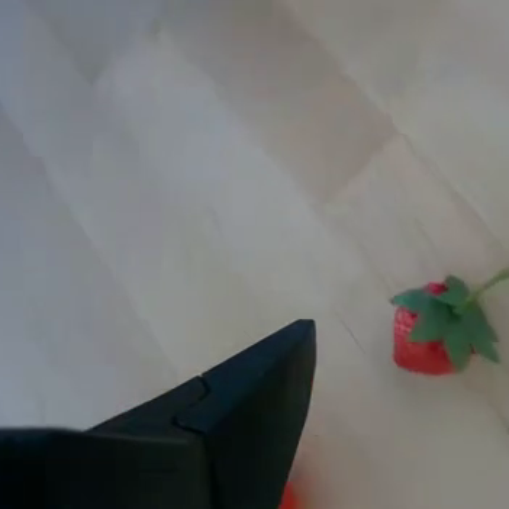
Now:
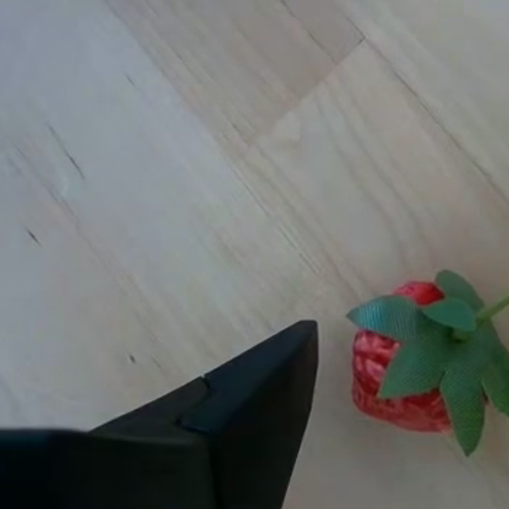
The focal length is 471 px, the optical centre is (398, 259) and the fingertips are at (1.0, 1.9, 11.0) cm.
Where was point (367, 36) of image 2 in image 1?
[401, 132]
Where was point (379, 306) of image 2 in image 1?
[408, 296]
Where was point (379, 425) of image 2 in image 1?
[407, 374]
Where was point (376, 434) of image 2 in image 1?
[404, 381]
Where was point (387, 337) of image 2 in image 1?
[413, 313]
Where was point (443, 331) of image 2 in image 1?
[447, 308]
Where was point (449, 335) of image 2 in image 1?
[451, 311]
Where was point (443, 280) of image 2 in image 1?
[448, 281]
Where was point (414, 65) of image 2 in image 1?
[430, 149]
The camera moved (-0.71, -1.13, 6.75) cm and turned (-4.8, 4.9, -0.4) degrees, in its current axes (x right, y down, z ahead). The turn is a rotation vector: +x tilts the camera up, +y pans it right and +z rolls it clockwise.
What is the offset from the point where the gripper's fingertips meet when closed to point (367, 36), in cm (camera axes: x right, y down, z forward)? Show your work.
Match in image 1: (401, 132)
Lens distortion: small
With the camera's turn undone = (401, 132) rotated by (4.8, -4.9, 0.4) degrees = (361, 88)
Disparity in y = 88 − 36 = 52 px
Pixels from centre = 88 − 259 = -171 px
Depth = (focal length × move down − pixels from centre × move ahead) ÷ disparity = (471 × (-1.13) − (-171) × 6.75) ÷ 52 = (-532.23 − (-1154.25)) ÷ 52 = 622.02 ÷ 52 = 12.0 cm
Right of the camera = (x − centre x) × depth ÷ focal length = (367 − 398) × 12.0 ÷ 471 = -0.8 cm
Down from the camera = (y − centre y) × depth ÷ focal length = (36 − 259) × 12.0 ÷ 471 = -5.7 cm
Offset = (right, down, depth) − fingertips = (-0.8, -5.7, 12.0) − (1.0, 1.9, 11.0) = (-1.8, -7.6, 1.0) cm
Is that point where the fingertips would close? no
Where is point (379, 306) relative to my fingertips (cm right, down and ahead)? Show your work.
Match in image 1: (408, 296)
Lens distortion: small
With the camera's turn undone = (408, 296) rotated by (4.8, -4.9, 0.4) degrees = (368, 256)
Disparity in y = 256 − 306 = -50 px
Pixels from centre = 256 − 259 = -3 px
Depth = (focal length × move down − pixels from centre × move ahead) ÷ disparity = (471 × (-1.13) − (-3) × 6.75) ÷ (-50) = (-532.23 − (-20.25)) ÷ (-50) = -511.98 ÷ (-50) = 10.2 cm
Right of the camera = (x − centre x) × depth ÷ focal length = (379 − 398) × 10.2 ÷ 471 = -0.4 cm
Down from the camera = (y − centre y) × depth ÷ focal length = (306 − 259) × 10.2 ÷ 471 = 1.0 cm
Offset = (right, down, depth) − fingertips = (-0.4, 1.0, 10.2) − (1.0, 1.9, 11.0) = (-1.4, -0.9, -0.8) cm
Is that point where the fingertips would close? maybe
